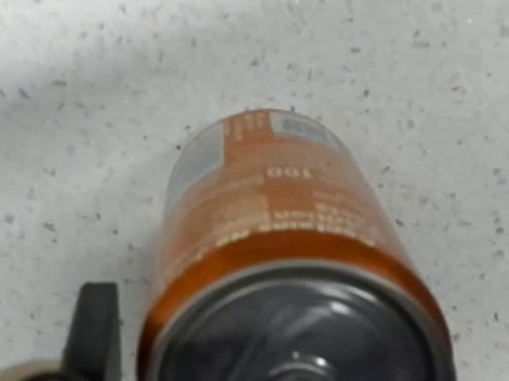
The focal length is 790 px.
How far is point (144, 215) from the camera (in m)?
0.232
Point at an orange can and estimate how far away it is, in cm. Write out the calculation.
Position in the image: (296, 348)
Edge pixels: (152, 294), (430, 294)
Size in the image = 430 − 152 = 278 px
Real size ≈ 4.9 cm
Distance from the camera = focal length × real size ÷ size in the image = 790 × 4.9 ÷ 278 = 13.9 cm
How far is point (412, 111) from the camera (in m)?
0.221
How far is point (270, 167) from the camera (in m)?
0.172
